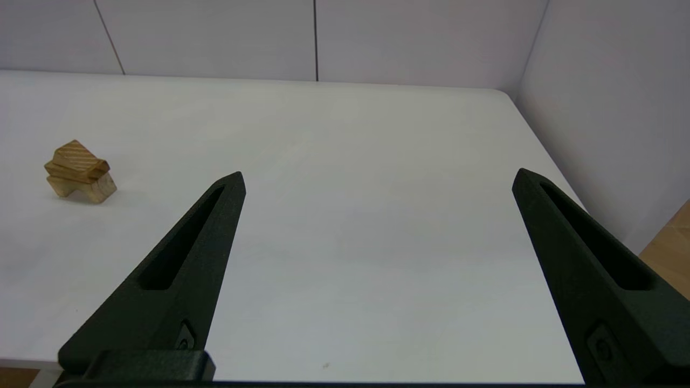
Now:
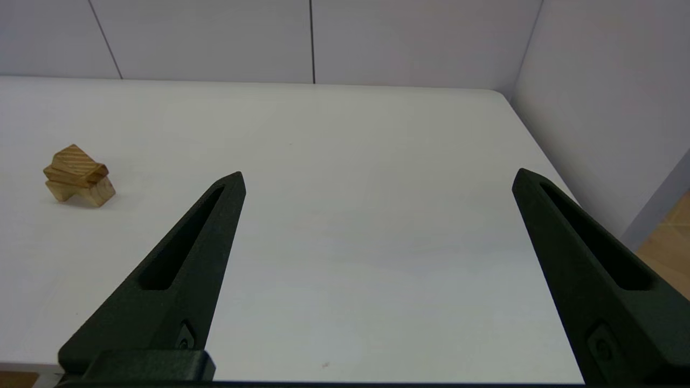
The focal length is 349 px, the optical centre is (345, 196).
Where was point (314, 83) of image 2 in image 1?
[316, 80]
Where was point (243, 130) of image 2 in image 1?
[245, 127]
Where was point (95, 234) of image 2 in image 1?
[95, 231]
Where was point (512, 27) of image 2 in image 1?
[517, 26]
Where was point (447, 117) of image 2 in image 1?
[450, 116]
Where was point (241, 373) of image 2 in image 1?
[241, 372]
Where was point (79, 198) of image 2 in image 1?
[80, 194]
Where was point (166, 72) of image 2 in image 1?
[169, 68]
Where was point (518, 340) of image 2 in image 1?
[520, 343]
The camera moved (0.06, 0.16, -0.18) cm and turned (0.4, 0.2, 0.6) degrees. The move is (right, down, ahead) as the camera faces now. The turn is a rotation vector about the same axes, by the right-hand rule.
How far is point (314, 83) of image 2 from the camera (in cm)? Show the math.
Same point in image 1: (316, 80)
Lens distortion: small
Corrected for the turn = (316, 80) rotated by (-0.4, -0.2, -0.6) degrees = (314, 83)
Disparity in x = 314 - 314 = 0 px, too small to triangulate
Estimated depth: about 65.6 cm
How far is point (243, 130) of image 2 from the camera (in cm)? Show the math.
Same point in image 1: (245, 127)
Lens distortion: small
Corrected for the turn = (245, 127) rotated by (-0.4, -0.2, -0.6) degrees = (243, 131)
Disparity in y = 131 - 130 = 1 px, too small to triangulate
Estimated depth: about 51.9 cm
